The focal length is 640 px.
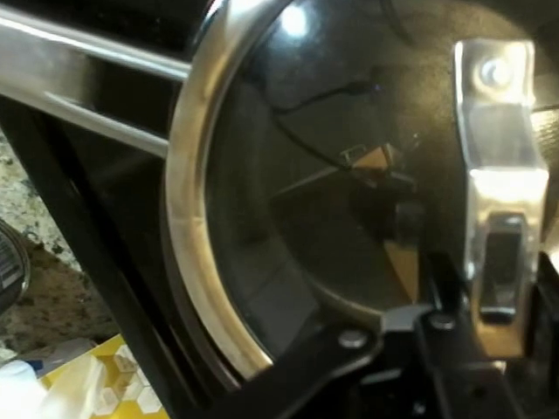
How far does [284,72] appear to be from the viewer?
0.18 meters

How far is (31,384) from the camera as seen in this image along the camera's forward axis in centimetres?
34.6

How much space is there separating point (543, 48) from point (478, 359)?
0.334 feet

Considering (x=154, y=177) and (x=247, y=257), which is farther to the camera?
(x=154, y=177)

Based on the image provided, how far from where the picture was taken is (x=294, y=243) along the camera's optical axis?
0.20m

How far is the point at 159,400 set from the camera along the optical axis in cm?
34.0

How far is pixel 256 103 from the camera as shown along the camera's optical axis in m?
0.18

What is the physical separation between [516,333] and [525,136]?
0.05 metres

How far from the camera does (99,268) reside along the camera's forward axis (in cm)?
32.3

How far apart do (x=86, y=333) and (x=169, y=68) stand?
0.25 metres

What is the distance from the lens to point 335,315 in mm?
202

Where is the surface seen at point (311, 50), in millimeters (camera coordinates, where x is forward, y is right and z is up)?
(178, 9, 44)

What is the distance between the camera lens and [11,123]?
308mm

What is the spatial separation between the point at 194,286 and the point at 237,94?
58mm

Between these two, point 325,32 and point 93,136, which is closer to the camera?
point 325,32

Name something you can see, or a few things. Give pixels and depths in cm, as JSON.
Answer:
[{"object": "lid", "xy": [379, 157], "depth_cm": 18.6}]

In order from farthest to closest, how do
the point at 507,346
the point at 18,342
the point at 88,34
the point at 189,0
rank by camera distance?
1. the point at 18,342
2. the point at 189,0
3. the point at 88,34
4. the point at 507,346

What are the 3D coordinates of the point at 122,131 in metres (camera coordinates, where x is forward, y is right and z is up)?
(0.205, -0.047, 0.023)
